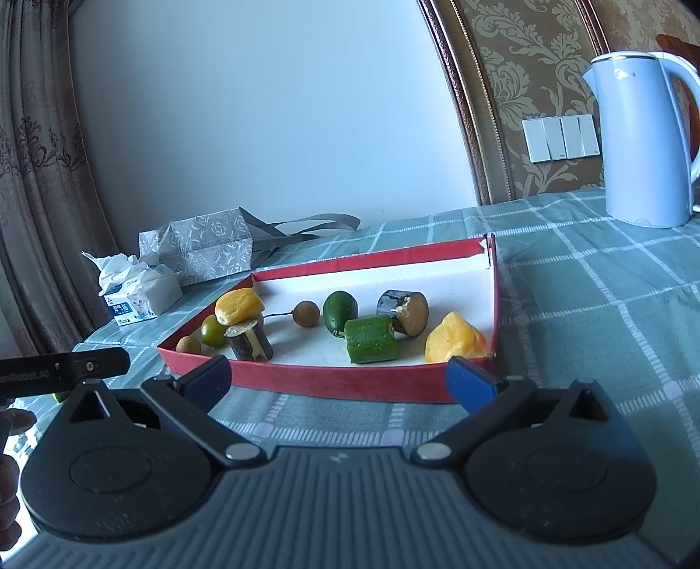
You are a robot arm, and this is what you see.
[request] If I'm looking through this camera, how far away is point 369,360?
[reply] Somewhere near 0.229 m.
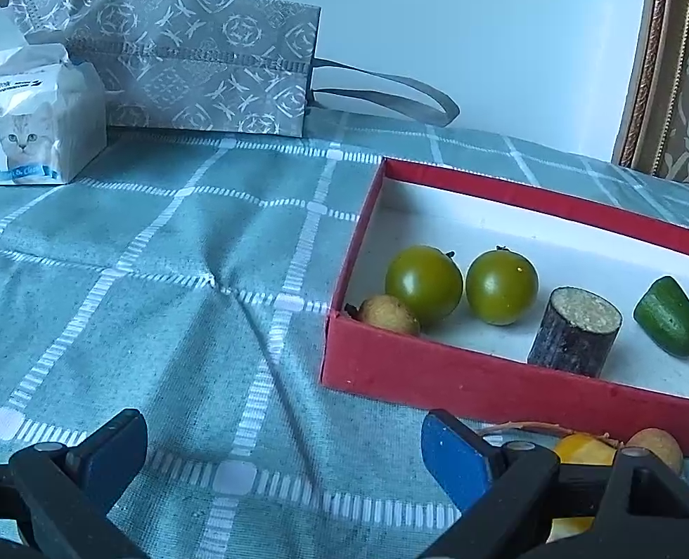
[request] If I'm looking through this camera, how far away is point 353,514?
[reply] Somewhere near 0.152 m.
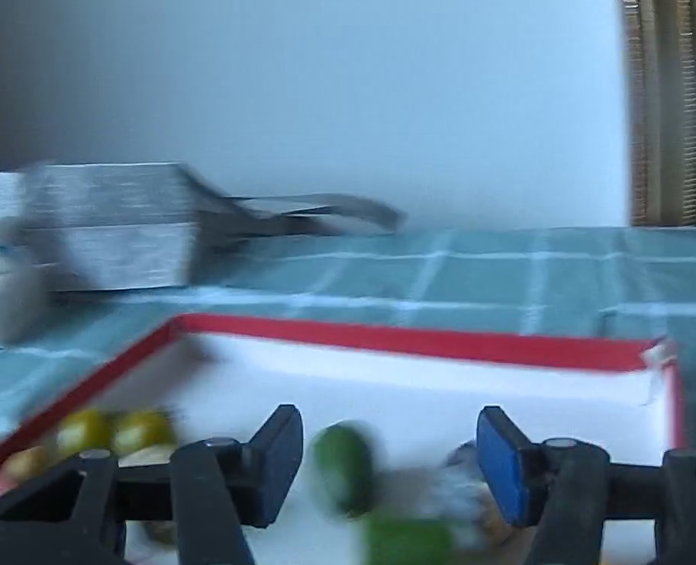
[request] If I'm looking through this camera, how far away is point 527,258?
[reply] Somewhere near 0.476 m.
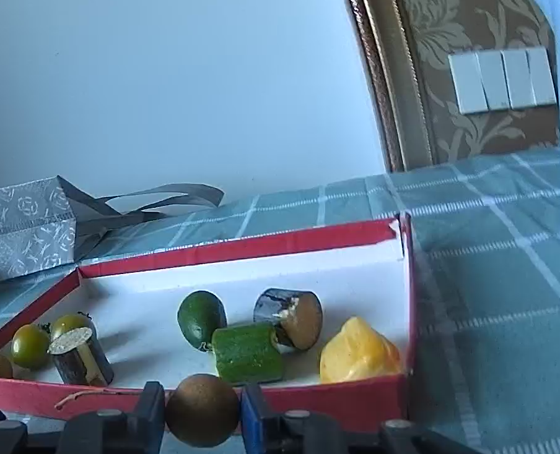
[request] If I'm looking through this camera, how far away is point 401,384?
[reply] Somewhere near 0.176 m.
